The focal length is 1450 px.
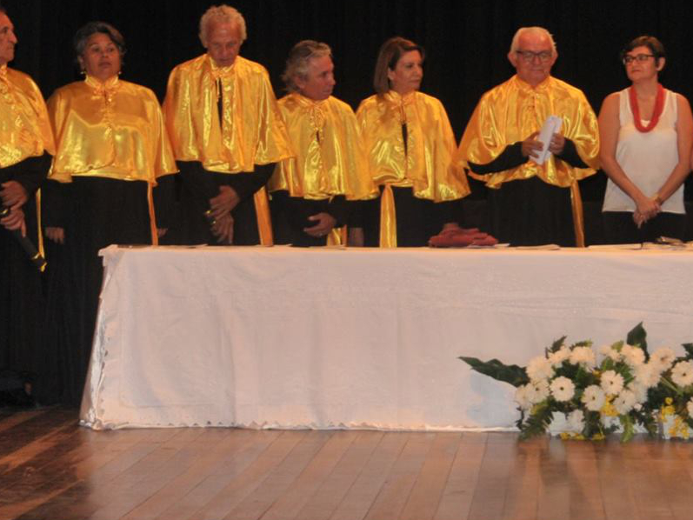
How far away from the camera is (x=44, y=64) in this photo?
26.2 ft

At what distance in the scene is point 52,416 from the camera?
5.93m

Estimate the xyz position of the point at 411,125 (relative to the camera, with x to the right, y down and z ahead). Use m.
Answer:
(0.30, -0.61, 6.62)

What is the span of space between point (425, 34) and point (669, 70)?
1.49 metres

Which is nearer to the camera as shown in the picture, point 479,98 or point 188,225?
point 188,225

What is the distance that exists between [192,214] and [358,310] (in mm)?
1736

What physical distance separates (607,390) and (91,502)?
173cm

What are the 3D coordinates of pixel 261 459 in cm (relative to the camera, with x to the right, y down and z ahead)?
(-26, 61, 455)

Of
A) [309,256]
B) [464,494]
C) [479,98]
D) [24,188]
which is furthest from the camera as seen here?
[479,98]

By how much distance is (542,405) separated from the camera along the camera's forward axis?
475 cm

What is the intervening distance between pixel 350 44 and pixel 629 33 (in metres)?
1.70

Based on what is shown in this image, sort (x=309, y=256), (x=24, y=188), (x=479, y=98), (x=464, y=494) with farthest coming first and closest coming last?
(x=479, y=98) > (x=24, y=188) > (x=309, y=256) > (x=464, y=494)

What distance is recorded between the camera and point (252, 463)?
447 cm

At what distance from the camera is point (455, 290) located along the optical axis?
5036 millimetres

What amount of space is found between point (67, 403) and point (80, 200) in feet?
2.84

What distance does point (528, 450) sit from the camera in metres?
4.65

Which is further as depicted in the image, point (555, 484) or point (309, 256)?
point (309, 256)

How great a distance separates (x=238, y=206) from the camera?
6.58 m

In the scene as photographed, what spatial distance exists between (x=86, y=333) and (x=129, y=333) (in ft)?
3.81

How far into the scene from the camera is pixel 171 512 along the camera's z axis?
3.69m

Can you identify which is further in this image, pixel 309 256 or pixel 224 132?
pixel 224 132

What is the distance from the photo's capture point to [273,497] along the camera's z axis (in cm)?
387

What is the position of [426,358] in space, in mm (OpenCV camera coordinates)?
(280, 342, 5079)
